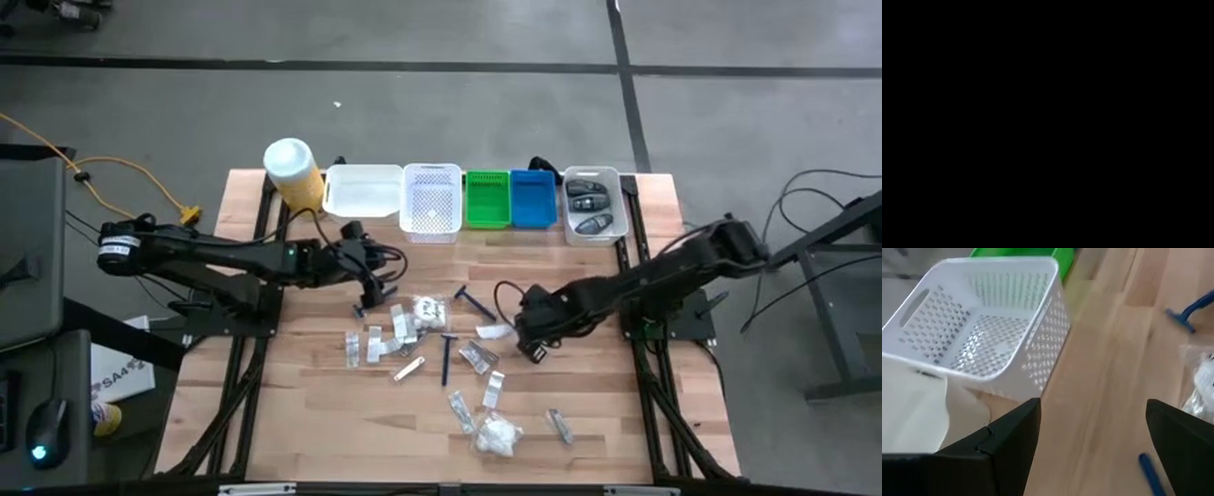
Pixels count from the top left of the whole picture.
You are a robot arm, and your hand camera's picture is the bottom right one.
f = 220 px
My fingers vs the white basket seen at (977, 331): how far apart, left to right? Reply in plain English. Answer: About 6.1 inches left.
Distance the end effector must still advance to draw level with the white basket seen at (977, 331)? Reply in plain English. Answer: 9.4 inches more.
